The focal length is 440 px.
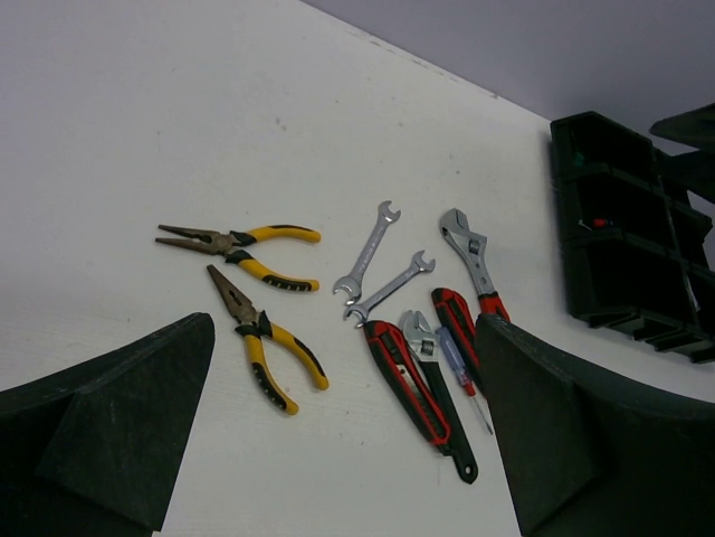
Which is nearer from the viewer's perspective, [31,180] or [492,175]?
[31,180]

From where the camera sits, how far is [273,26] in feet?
1.91

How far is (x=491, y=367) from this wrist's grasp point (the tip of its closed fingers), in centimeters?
5.0

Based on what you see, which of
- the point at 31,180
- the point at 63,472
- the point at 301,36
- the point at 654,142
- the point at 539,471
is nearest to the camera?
the point at 63,472

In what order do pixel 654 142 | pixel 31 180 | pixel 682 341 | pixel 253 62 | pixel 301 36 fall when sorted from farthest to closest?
pixel 654 142 > pixel 682 341 > pixel 301 36 > pixel 253 62 > pixel 31 180

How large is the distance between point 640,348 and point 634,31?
47.7cm

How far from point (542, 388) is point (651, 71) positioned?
32.31 inches

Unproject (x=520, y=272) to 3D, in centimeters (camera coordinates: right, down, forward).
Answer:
(22.4, -0.3, 61.0)

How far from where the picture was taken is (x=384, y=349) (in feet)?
1.50

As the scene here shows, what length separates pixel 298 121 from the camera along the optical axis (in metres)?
0.54

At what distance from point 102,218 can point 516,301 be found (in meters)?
0.49

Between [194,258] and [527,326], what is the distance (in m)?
0.42

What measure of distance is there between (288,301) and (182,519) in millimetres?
208

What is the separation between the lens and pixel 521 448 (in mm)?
109

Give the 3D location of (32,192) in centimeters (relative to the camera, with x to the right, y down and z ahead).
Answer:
(-28.9, -7.2, 38.1)

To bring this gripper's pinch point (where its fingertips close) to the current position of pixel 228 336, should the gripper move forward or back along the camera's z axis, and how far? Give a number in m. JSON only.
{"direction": "forward", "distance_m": 0.258}

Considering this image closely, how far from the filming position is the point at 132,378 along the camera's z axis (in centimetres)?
9.8

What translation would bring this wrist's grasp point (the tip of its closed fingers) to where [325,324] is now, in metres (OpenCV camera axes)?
(-0.030, 0.036, 0.305)

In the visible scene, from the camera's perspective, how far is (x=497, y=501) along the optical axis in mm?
465

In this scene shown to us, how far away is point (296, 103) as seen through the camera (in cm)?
54.8

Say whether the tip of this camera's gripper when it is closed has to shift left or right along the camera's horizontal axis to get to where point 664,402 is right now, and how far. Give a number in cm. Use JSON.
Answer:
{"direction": "right", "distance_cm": 5.7}

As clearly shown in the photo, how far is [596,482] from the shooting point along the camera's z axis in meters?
0.07

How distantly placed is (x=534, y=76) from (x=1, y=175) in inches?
28.97

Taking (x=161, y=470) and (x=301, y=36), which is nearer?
(x=161, y=470)

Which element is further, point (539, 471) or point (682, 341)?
point (682, 341)

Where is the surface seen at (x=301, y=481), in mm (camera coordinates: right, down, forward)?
(-53, 185, 389)

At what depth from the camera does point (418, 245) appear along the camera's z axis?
548 mm
